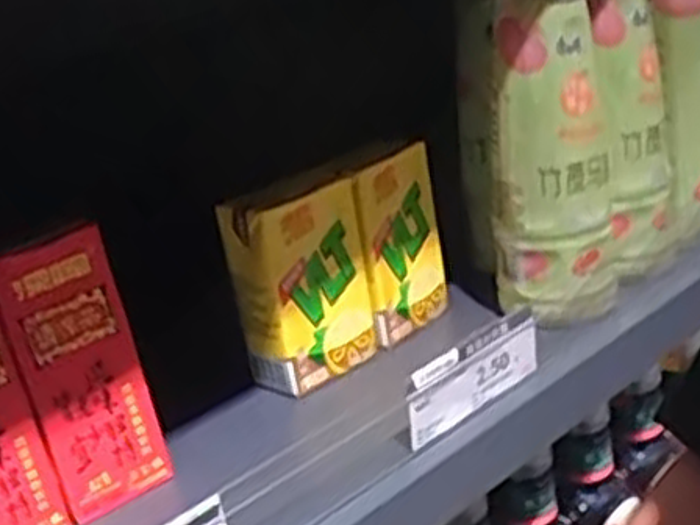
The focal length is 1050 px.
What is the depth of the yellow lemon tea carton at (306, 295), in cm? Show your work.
Opposite edges: (277, 185), (324, 383)
Actual size: about 11.4 cm
Apparent size = sqrt((324 - 277)^2 + (383 - 185)^2) = 204 px
Depth = focal length * actual size / apparent size = 1050 * 11.4 / 204 = 58.7 cm
